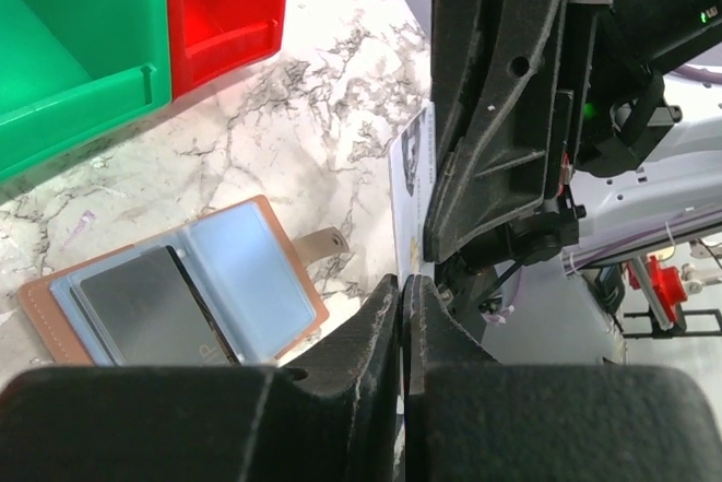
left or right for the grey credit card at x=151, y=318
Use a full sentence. The grey credit card at x=151, y=318 is positioned to the gripper's left.
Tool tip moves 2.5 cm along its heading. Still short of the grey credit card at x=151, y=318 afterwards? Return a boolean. True
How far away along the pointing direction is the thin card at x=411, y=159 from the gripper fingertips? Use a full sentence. To be level with the thin card at x=411, y=159, the gripper must still advance 0.034 m.
